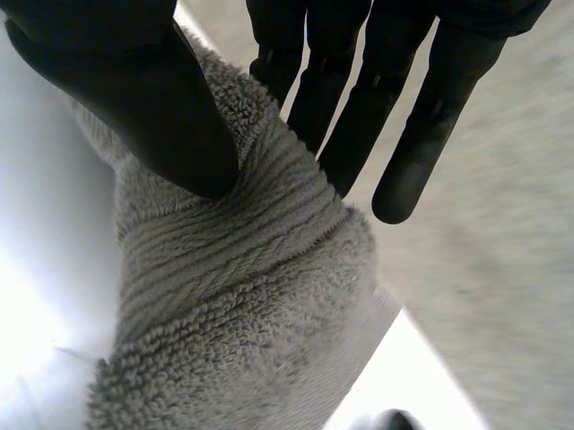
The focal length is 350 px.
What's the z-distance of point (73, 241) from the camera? 30.4 cm
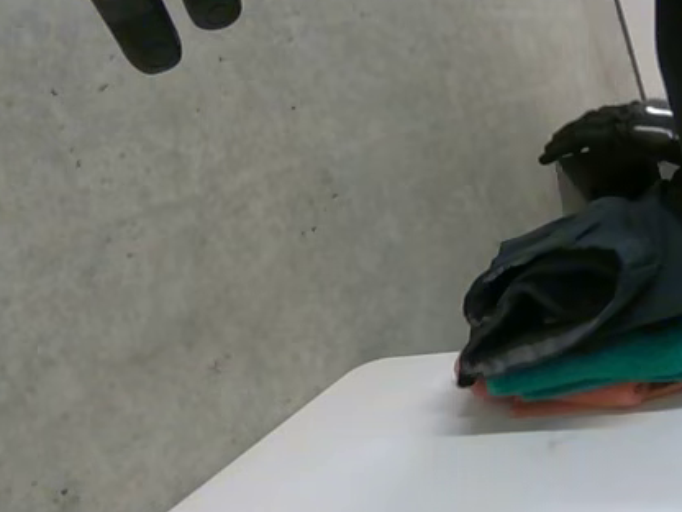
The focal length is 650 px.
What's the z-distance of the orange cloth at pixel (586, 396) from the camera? 55.4 cm
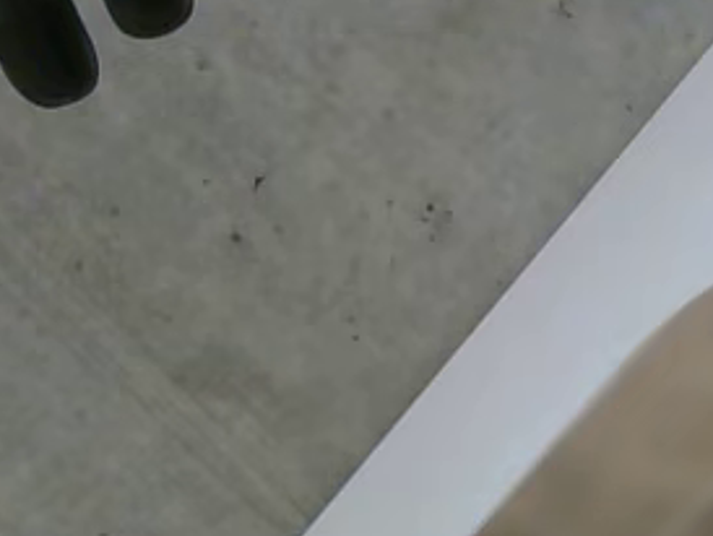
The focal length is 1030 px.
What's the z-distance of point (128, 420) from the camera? 59.0 cm
